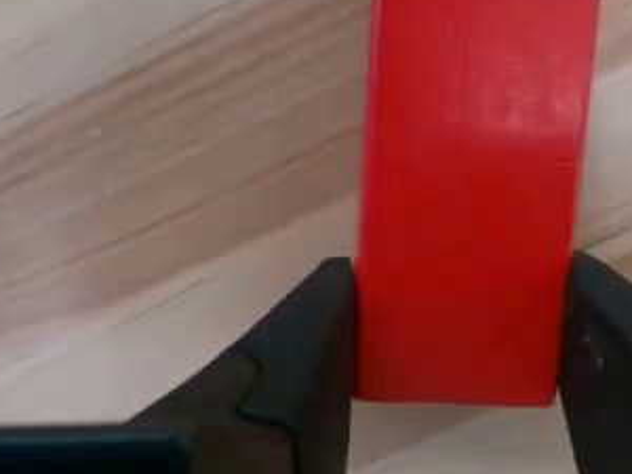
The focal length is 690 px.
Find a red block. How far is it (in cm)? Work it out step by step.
Position in the image: (477, 146)
Opposite edges: (363, 184), (575, 200)
Size in pixels = sqrt((575 - 363)^2 + (200 - 184)^2) = 213 px
Actual size: about 2.9 cm
Distance = focal length * actual size / size in pixels = 690 * 2.9 / 213 = 9.4 cm
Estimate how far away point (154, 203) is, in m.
0.111
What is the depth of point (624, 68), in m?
0.112
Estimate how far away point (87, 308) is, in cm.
11.3
